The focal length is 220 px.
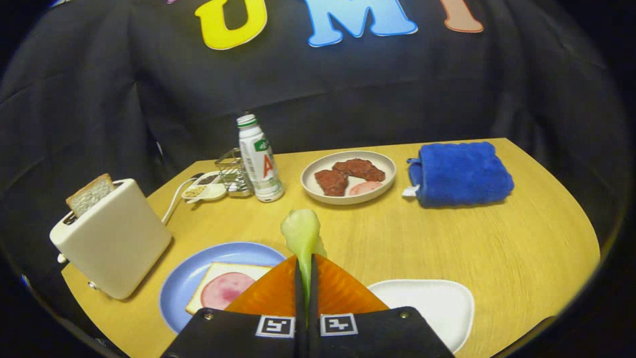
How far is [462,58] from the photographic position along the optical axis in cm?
47.6

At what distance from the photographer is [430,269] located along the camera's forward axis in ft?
0.782

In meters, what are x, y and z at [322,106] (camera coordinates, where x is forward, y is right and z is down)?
(0.666, 0.015, -0.261)

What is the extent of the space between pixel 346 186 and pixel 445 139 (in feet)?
1.451

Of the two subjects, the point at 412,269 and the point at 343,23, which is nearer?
the point at 412,269

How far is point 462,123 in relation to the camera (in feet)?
1.944

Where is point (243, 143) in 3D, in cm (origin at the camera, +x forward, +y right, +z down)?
(40.5, -14.5, -7.9)

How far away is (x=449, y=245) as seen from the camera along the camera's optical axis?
0.863ft

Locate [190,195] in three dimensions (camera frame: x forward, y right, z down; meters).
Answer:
(0.527, -0.346, 0.054)

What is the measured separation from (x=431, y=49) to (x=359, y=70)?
25.1cm

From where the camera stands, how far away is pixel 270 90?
0.667 m

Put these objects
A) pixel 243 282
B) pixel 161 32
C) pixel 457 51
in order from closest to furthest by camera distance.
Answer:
pixel 243 282
pixel 457 51
pixel 161 32

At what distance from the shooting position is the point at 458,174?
1.008 feet

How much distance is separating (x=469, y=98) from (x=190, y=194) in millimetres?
906

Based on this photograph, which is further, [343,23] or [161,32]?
[161,32]

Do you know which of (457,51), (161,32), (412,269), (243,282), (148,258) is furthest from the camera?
(161,32)

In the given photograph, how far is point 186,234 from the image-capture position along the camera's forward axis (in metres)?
0.401

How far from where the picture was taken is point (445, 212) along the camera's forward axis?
1.053 ft

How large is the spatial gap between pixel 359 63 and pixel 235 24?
48.0 centimetres

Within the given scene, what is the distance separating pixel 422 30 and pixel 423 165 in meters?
0.515

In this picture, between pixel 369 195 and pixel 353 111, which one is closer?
pixel 369 195

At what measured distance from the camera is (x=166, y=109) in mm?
771

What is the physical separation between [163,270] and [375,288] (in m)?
0.365
